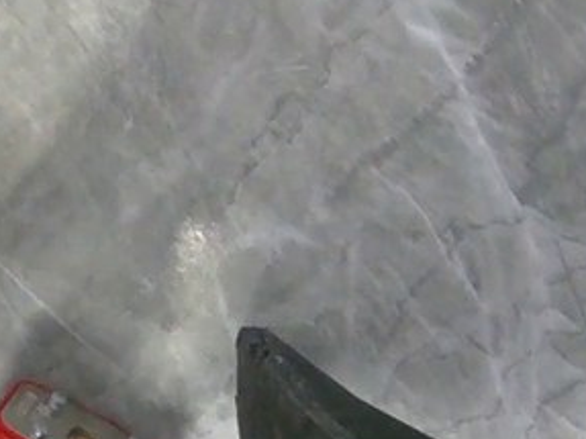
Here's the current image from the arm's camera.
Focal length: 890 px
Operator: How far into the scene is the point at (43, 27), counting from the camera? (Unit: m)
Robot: 0.15m
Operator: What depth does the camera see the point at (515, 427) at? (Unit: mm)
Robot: 153mm
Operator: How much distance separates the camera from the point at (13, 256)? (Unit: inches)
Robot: 6in
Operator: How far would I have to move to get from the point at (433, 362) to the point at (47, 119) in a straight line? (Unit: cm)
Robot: 8cm
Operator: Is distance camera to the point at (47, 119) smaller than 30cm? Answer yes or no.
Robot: yes
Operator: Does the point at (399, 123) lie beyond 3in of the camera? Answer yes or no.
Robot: yes
